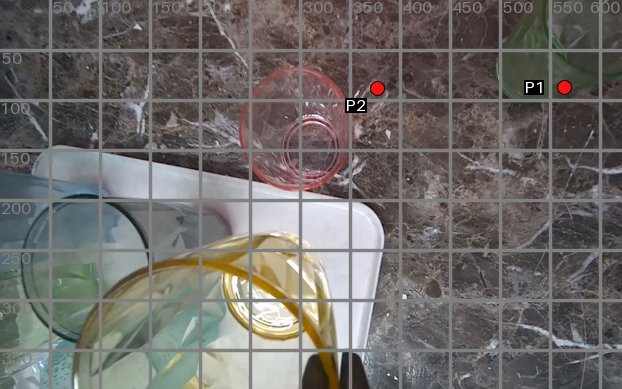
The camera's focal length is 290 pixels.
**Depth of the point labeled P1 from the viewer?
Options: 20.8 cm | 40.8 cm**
20.8 cm

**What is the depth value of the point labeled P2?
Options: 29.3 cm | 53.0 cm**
29.3 cm

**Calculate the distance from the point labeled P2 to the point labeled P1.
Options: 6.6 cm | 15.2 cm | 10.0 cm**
15.2 cm

